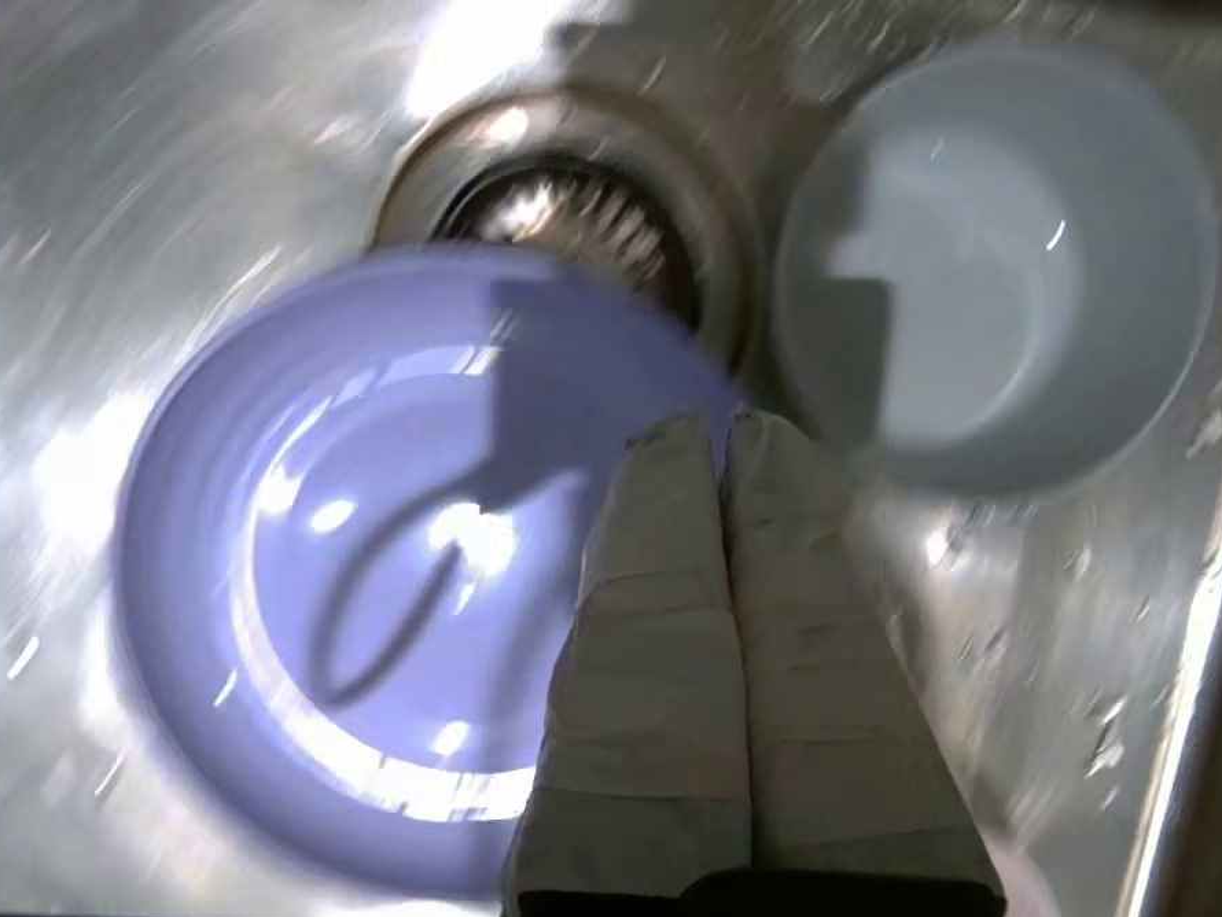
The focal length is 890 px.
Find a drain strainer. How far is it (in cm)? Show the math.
Position in the image: (558, 173)
Edges: (417, 143), (757, 260)
Size in pixels = sqrt((757 - 417)^2 + (260 - 143)^2) = 360 px
True size ≈ 10.5 cm
Depth = focal length * true size / size in pixels = 890 * 10.5 / 360 = 26.0 cm
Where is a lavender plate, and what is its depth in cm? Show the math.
Position in the image: (393, 427)
Edges: (241, 816), (523, 251)
Size in pixels = sqrt((523 - 241)^2 + (816 - 251)^2) = 631 px
True size ≈ 18.8 cm
Depth = focal length * true size / size in pixels = 890 * 18.8 / 631 = 26.5 cm
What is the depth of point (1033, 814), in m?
0.293
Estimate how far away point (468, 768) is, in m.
0.275
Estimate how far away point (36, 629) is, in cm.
26.6
